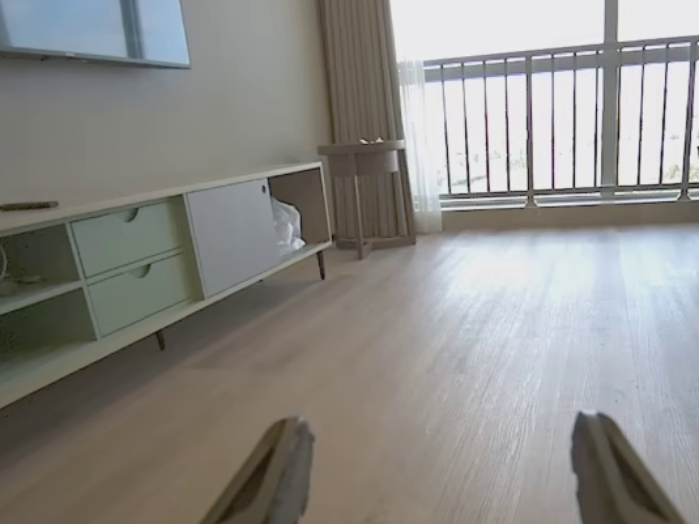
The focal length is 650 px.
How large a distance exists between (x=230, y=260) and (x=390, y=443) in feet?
3.176

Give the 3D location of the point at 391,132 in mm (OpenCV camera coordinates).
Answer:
(223, -650, 3360)

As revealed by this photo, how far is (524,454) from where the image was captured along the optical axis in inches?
46.00

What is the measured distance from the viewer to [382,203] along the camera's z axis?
3276 mm

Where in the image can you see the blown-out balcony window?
(604,29)

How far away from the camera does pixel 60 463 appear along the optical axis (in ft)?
4.637

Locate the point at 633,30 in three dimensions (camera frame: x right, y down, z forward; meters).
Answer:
(1.422, -1.160, 3.194)

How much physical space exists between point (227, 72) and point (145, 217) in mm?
1131

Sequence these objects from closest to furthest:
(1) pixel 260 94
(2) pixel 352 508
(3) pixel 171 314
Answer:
(2) pixel 352 508
(3) pixel 171 314
(1) pixel 260 94

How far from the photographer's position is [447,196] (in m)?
3.665

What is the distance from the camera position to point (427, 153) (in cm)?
348.0

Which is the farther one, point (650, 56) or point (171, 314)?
point (650, 56)

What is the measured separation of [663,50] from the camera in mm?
3143

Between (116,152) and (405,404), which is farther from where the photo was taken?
(116,152)

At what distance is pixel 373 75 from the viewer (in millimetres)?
3350

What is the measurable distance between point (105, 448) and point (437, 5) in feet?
9.545

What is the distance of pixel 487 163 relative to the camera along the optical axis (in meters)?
3.574

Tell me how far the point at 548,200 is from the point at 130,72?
2.173 m
